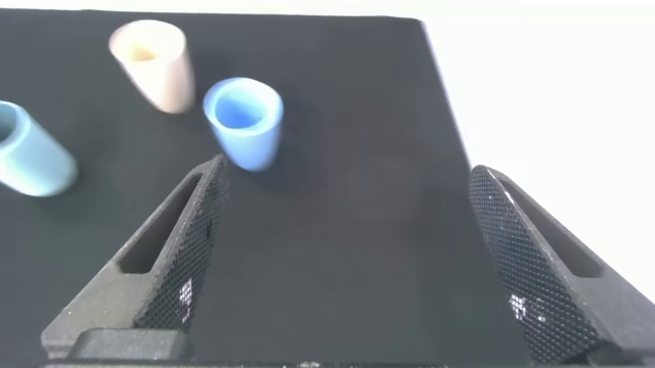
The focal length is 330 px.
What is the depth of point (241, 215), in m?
0.422
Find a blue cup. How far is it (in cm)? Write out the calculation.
Location: (242, 103)
Edges: (229, 79), (271, 162)
Size in pixels = √((271 - 229)² + (162 - 79)²) = 93 px
Real size ≈ 11.3 cm
Depth = focal length · real size / size in pixels = 330 · 11.3 / 93 = 40.1 cm
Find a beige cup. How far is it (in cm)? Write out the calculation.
Location: (148, 41)
Edges: (134, 82), (185, 44)
Size in pixels = √((185 - 134)² + (82 - 44)²) = 64 px
Real size ≈ 8.1 cm
Depth = focal length · real size / size in pixels = 330 · 8.1 / 64 = 41.8 cm
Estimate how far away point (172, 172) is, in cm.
44.0
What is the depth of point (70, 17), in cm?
55.0
